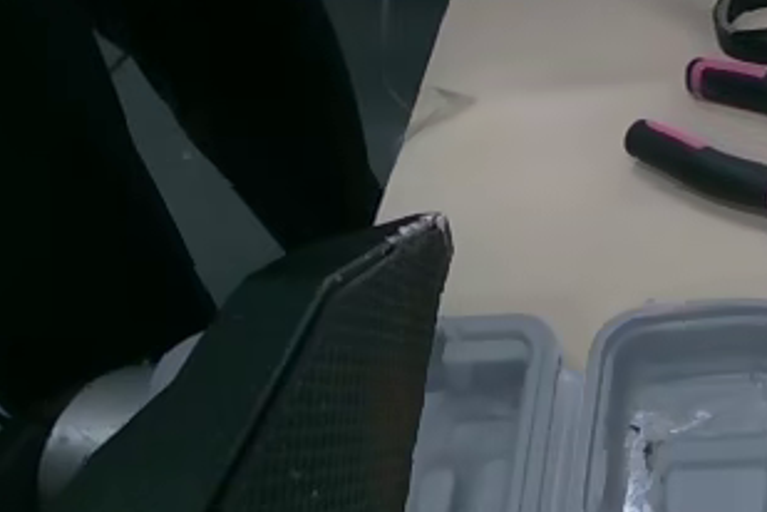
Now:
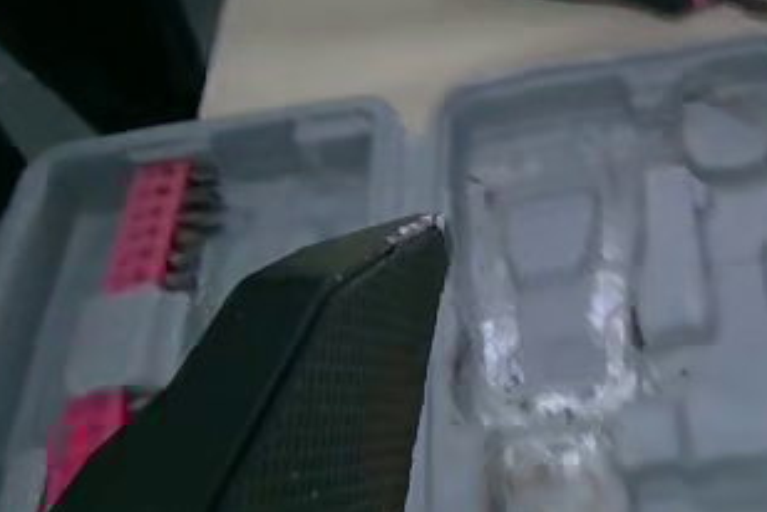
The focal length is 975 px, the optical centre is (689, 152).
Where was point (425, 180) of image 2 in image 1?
[581, 424]
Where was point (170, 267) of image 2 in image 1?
hidden
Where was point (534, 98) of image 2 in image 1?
[712, 337]
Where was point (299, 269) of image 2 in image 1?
on the gripper
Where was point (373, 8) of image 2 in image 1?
[543, 199]
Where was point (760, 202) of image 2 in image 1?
out of view
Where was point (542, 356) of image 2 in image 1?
out of view
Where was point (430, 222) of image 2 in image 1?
on the gripper
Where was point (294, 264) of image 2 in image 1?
on the gripper
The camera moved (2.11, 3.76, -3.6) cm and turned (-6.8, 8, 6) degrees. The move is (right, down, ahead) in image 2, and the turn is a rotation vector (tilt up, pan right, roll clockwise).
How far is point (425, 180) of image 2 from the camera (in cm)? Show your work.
Match in image 1: (581, 424)
Lens distortion: small
Corrected for the turn = (581, 424) rotated by (6.8, -8, -6) degrees = (468, 324)
Disparity in y = 324 - 180 = 144 px
Pixels from centre = 324 - 152 = 172 px
Depth = (focal length × move down - pixels from centre × move ahead) / disparity = (975 × 3.76 - 172 × (-3.6)) / 144 = (3666 - (-619.2)) / 144 = 4285.2 / 144 = 29.8 cm
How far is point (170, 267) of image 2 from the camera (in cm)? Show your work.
Match in image 1: hidden, so can't triangulate
Depth ≈ 28.1 cm
